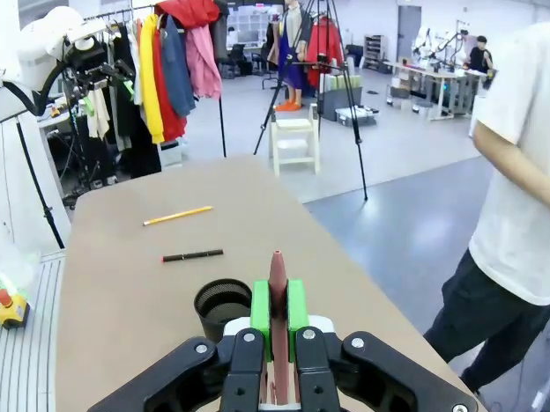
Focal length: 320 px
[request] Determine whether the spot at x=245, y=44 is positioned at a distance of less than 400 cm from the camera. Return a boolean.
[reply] false
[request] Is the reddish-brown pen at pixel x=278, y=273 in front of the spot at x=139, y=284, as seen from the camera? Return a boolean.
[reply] true
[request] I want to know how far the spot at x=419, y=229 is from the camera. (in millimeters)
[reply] 2226 mm
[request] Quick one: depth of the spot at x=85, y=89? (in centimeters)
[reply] 52.5 cm
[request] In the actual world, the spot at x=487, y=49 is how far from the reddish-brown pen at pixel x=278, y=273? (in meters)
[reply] 6.707 m
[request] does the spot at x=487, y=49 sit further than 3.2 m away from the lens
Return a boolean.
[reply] true
